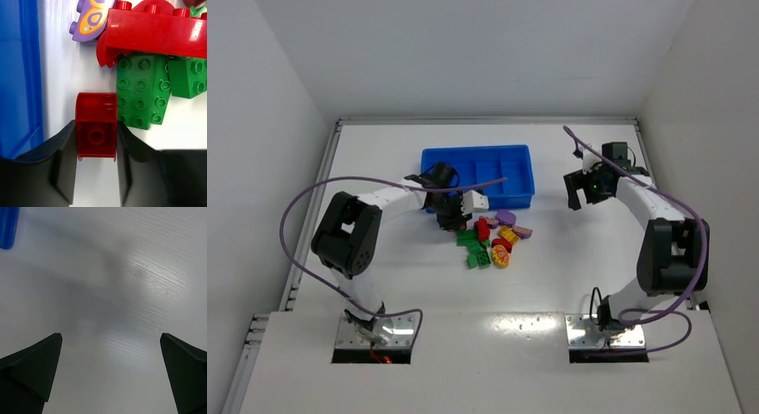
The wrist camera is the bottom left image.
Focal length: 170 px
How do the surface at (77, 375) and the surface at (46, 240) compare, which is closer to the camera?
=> surface at (46, 240)
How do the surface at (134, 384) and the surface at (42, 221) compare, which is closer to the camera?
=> surface at (42, 221)
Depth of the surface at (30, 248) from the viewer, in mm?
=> 212
